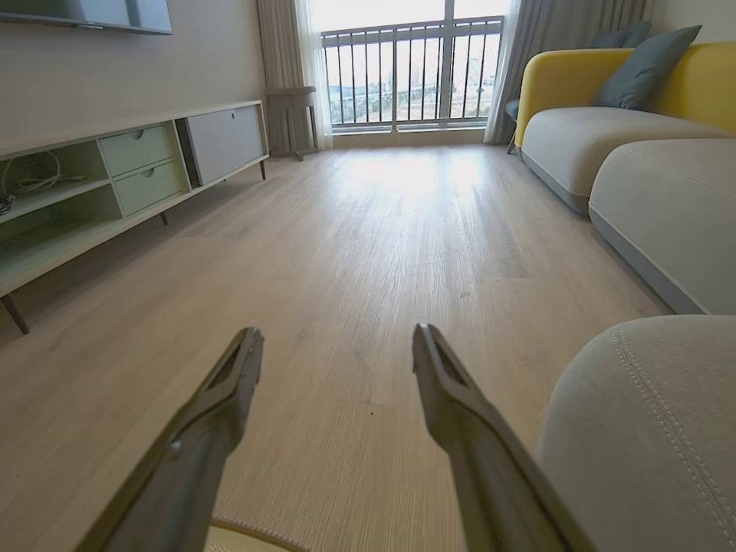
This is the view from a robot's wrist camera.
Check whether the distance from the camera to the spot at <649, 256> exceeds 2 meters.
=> No.
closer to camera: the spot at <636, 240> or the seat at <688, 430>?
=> The seat at <688, 430>.
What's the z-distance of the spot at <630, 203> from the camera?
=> 1.20 meters.
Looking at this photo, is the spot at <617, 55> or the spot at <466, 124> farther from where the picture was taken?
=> The spot at <466, 124>.
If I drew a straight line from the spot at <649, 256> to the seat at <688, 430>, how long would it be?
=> 0.94 meters.
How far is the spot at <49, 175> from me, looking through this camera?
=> 1.25 meters.
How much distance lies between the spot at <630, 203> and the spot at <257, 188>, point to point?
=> 2.04 meters.
